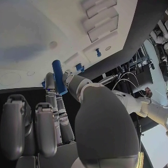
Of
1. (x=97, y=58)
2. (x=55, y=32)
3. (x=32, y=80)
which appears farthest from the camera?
(x=97, y=58)

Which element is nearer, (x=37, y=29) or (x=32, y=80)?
(x=37, y=29)

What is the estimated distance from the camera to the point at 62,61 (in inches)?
8.47

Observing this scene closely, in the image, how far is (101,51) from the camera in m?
0.257

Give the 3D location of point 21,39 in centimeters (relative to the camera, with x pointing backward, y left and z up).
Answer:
(-8.7, 9.8, 6.4)

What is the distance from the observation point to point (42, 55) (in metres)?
0.149

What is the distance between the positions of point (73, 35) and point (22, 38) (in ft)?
0.318

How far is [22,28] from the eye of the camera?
7.5cm

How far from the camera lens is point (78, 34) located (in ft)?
0.495

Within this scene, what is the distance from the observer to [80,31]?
14.6 cm

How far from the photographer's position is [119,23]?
0.161 m

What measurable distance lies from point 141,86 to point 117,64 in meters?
1.103

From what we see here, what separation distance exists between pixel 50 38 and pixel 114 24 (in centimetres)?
12.8

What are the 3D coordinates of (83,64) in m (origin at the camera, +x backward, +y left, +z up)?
(-0.292, 0.002, 0.063)

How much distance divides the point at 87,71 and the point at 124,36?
264 millimetres

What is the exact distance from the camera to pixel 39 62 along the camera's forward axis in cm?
16.2

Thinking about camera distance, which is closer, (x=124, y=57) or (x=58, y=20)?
(x=58, y=20)

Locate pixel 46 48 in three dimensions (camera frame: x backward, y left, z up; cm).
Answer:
(-14.0, 7.8, 6.3)

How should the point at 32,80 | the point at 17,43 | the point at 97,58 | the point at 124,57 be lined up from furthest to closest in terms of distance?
1. the point at 124,57
2. the point at 97,58
3. the point at 32,80
4. the point at 17,43

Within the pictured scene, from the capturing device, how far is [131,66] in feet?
4.407

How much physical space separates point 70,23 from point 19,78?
0.175m

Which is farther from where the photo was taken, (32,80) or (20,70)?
(32,80)

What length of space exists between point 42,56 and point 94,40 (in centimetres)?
12.1
